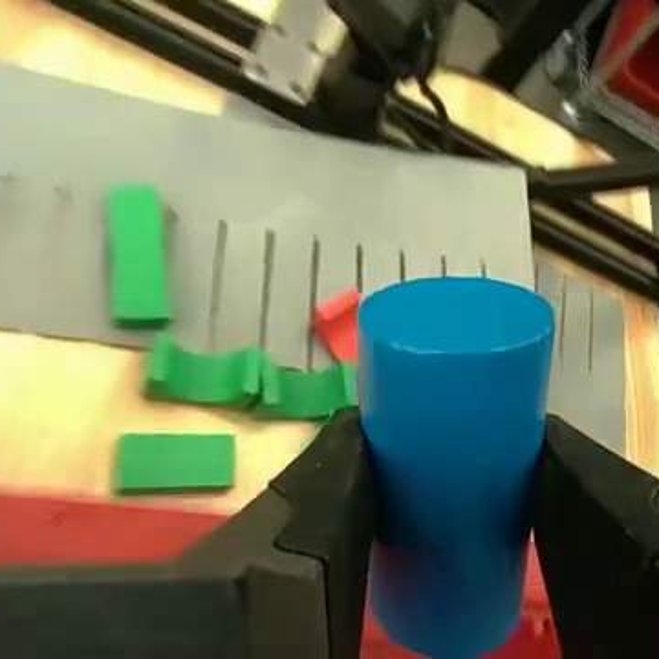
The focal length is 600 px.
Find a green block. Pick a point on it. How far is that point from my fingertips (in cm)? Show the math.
Where the fingertips would meet: at (448, 438), depth: about 11.0 cm
Green block: at (165, 464), depth: about 31.7 cm
Ahead = object depth - fingertip depth = 31.7 - 11.0 = 20.7 cm
Right of the fingertips: about -13.2 cm
Down from the fingertips: about 5.0 cm
Total distance = sqrt(ahead^2 + right^2 + down^2) = sqrt(20.7^2 + (-13.2)^2 + 5.0^2) = 25.1 cm
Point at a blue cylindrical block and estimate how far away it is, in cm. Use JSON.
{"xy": [454, 332], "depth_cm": 8.2}
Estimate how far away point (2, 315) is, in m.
0.320
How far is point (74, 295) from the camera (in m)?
0.341
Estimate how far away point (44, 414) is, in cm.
31.0
